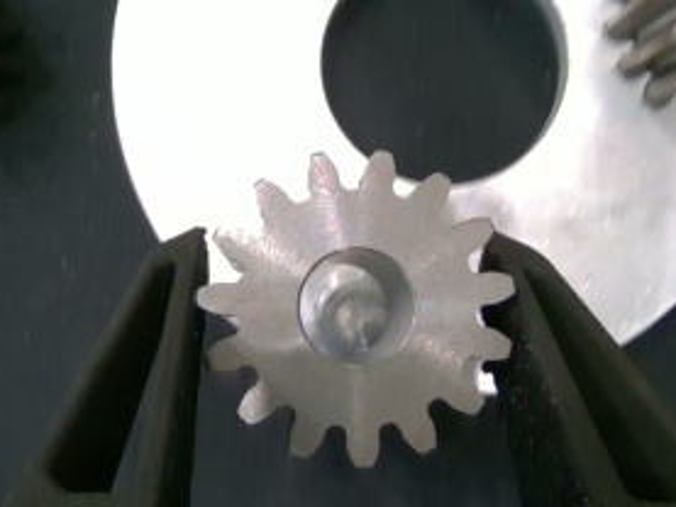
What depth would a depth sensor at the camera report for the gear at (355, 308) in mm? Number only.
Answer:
107
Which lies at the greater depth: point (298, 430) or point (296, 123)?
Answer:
point (296, 123)
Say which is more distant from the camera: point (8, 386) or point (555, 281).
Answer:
point (8, 386)
